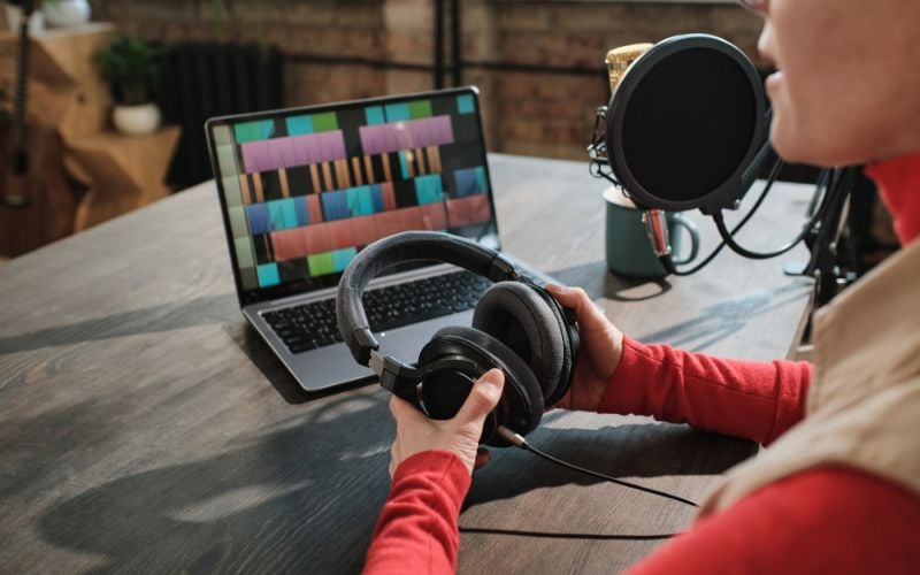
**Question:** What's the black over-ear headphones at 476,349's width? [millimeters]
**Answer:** 142 mm

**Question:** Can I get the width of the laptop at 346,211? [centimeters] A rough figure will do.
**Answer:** 31 cm

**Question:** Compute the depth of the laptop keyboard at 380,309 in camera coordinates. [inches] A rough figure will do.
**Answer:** 55 in

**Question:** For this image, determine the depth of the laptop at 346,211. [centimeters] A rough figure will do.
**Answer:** 148 cm

